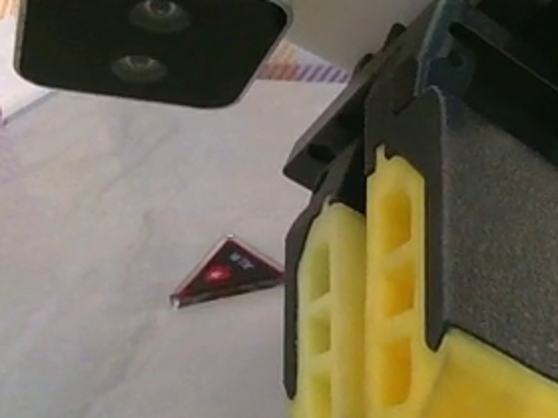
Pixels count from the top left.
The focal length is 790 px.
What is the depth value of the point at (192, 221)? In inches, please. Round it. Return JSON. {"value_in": 21}
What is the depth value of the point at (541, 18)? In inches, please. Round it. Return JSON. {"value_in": 5}
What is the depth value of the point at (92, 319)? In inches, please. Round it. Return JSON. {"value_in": 18}
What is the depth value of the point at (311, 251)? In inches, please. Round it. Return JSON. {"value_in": 6}
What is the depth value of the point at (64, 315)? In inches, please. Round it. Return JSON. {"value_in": 19}
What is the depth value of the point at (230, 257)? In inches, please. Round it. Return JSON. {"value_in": 19}
